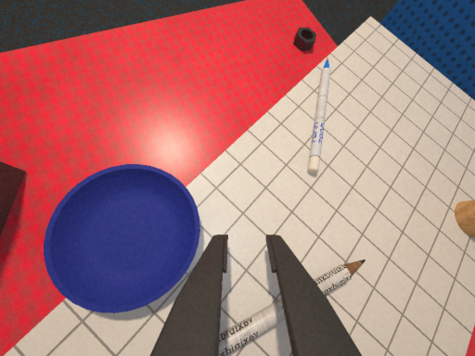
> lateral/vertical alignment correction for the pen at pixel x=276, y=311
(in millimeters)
Right: 18 mm, down: 38 mm.
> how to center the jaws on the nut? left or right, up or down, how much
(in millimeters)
Right: 63 mm, up: 113 mm.
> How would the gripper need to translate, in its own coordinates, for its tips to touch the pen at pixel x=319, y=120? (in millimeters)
Right: 68 mm, up: 53 mm, forward: 85 mm.
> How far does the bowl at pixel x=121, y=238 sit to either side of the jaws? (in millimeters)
Left: 79 mm.
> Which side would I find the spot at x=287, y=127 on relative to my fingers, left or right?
Right.
